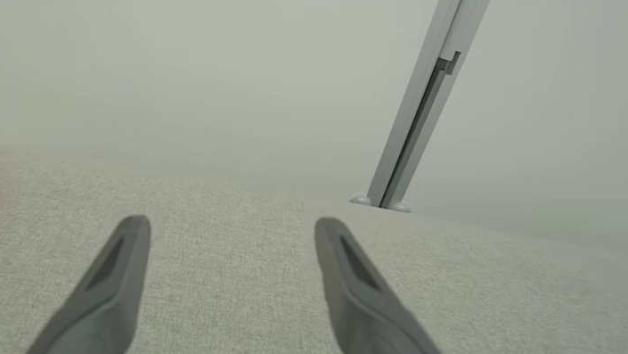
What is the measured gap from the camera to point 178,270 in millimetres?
285

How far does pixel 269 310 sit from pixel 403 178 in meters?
0.554

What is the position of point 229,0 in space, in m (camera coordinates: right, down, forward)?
(-0.122, -0.254, 0.632)

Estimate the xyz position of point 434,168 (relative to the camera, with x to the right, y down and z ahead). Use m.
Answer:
(0.199, -0.014, 0.784)

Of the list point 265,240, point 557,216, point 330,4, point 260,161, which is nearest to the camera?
point 265,240

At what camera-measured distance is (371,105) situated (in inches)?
28.42

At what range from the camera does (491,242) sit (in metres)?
0.461

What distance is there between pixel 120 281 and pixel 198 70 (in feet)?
2.087

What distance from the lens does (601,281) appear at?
43.9cm

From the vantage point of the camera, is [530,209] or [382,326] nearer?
[382,326]

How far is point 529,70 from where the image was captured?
72.4 centimetres

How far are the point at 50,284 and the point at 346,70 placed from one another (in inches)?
21.45

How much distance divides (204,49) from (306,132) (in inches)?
8.17

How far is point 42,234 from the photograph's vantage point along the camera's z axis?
28.2 centimetres

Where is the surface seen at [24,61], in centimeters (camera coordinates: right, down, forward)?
(-45.0, -18.4, 63.1)

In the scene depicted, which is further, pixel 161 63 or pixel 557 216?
pixel 557 216

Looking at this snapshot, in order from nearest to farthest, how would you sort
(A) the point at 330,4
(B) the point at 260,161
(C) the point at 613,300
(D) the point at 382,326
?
(D) the point at 382,326 < (C) the point at 613,300 < (A) the point at 330,4 < (B) the point at 260,161

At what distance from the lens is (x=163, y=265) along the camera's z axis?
286 mm

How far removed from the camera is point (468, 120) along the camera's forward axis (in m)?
0.752

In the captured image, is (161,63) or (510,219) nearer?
(161,63)

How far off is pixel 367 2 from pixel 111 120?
0.434m

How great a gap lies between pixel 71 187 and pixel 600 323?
442mm

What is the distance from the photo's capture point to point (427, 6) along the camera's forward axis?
667mm
